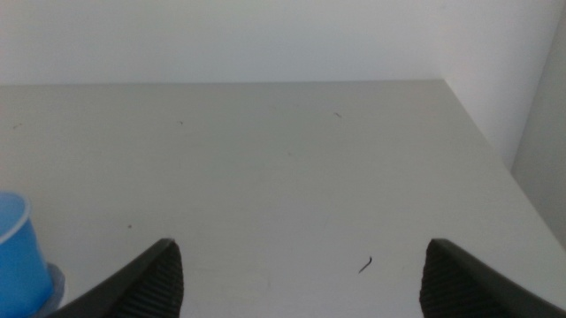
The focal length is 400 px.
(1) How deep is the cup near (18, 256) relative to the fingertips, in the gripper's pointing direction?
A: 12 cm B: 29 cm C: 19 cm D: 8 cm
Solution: A
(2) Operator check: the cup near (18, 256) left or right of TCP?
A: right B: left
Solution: B
